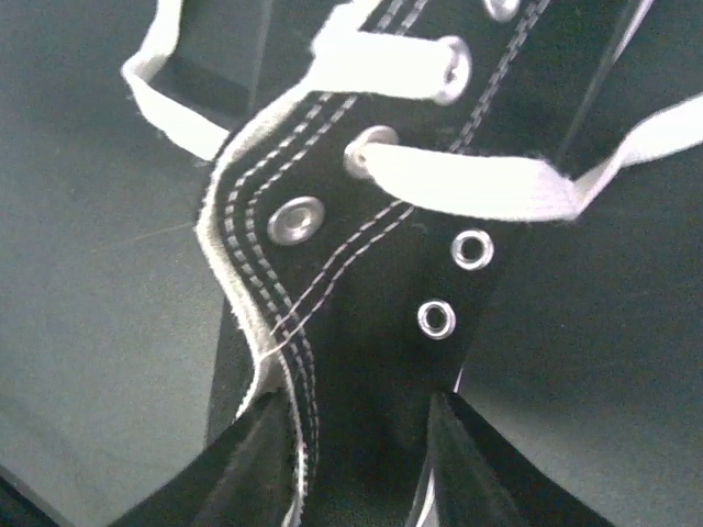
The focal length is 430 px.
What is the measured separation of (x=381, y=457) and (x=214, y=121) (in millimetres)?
112

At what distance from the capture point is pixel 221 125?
139 millimetres

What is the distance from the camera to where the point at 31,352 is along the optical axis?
17.6 cm

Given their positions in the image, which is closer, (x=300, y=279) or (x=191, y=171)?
(x=300, y=279)

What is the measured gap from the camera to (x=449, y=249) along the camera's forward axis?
0.09 m

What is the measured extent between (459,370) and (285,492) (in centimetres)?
5.6

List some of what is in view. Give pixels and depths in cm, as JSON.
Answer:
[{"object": "black canvas", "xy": [374, 276], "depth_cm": 8.2}]

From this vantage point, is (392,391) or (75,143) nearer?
(392,391)

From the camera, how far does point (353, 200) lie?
0.247 ft

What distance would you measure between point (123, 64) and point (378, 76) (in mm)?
113

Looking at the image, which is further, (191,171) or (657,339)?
(191,171)

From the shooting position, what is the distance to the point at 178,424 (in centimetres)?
15.5

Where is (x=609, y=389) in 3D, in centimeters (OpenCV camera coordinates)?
(6.8, 3.2, 11.0)

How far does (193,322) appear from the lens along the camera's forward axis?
149 mm

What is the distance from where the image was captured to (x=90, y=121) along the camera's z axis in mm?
157

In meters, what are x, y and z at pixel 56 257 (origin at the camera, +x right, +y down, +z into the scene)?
(-0.114, -0.003, 0.167)

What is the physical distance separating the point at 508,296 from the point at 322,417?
0.201 ft

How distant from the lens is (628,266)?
0.11 metres
